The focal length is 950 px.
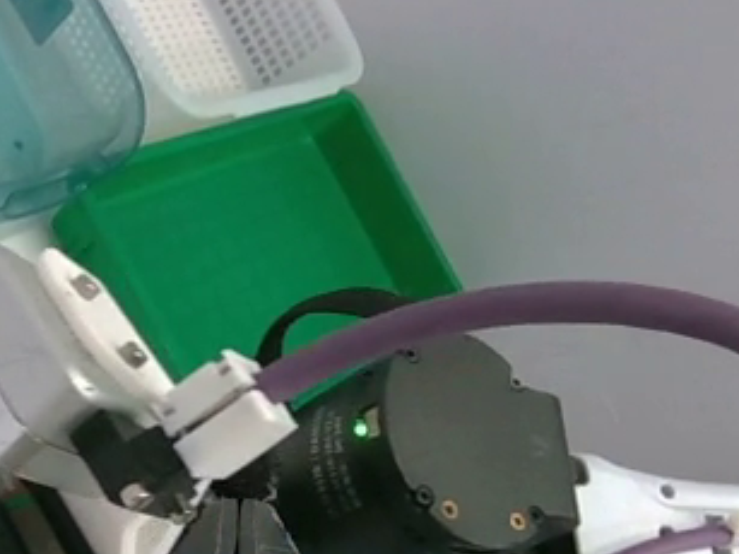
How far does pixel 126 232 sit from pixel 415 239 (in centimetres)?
30.9

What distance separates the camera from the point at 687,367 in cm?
85.8

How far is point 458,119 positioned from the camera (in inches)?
35.43

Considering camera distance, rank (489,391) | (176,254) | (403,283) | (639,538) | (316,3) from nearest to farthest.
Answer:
(489,391) < (639,538) < (176,254) < (316,3) < (403,283)

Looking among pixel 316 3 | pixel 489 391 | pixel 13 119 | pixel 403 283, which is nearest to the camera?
pixel 489 391

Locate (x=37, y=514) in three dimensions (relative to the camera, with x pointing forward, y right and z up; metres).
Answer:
(0.203, -0.075, -0.053)

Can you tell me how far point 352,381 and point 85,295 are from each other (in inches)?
2.99

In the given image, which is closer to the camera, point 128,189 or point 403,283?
point 128,189

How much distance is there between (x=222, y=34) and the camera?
0.908 m

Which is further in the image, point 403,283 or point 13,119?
point 403,283

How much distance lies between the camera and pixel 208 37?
2.939 ft

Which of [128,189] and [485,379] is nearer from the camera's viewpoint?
[485,379]

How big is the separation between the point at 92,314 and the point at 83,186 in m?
0.459

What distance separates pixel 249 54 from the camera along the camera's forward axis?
908 millimetres

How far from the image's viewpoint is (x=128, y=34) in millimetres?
683

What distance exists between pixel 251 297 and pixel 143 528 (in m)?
0.606

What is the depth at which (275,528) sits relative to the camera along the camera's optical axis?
0.396 feet

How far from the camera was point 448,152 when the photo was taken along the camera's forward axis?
912 mm

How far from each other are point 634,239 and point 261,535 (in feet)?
2.531

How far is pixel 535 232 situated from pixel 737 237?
0.548 ft

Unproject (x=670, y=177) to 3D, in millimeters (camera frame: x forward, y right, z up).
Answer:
(824, 242, 78)

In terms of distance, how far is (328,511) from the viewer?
0.748 feet

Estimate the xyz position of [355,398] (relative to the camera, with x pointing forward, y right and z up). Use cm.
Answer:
(22.8, -0.4, -2.9)
